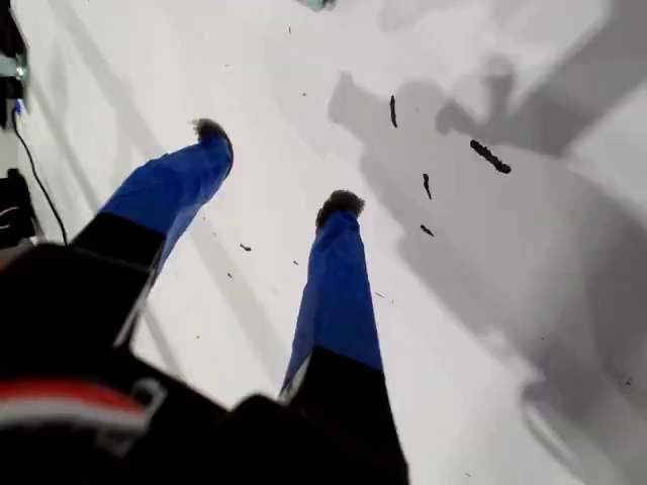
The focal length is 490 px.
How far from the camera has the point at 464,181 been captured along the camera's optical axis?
14.6cm

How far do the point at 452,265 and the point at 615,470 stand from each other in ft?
0.236

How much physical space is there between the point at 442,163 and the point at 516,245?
32 mm

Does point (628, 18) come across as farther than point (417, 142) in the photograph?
No

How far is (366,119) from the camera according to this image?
0.165 meters

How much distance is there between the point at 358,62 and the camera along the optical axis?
16.0 centimetres

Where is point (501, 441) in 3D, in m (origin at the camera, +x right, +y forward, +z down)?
(0.059, 0.164, 0.065)

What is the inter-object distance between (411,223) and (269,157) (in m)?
0.074

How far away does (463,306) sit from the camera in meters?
0.159

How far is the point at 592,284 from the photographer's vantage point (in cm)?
12.9

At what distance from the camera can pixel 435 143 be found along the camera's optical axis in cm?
14.9

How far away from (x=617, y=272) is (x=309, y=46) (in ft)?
0.391

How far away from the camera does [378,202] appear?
0.172 m

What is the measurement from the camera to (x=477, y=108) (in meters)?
0.137

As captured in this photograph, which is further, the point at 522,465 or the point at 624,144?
the point at 522,465

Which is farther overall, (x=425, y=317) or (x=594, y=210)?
(x=425, y=317)

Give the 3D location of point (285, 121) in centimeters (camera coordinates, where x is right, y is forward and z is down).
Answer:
(-1.4, 19.4, -4.8)

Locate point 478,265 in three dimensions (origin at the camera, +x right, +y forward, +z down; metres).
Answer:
(0.048, 0.151, 0.007)

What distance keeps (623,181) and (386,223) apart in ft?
0.239

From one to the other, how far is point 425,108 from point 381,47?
0.078ft

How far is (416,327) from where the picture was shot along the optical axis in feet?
0.579
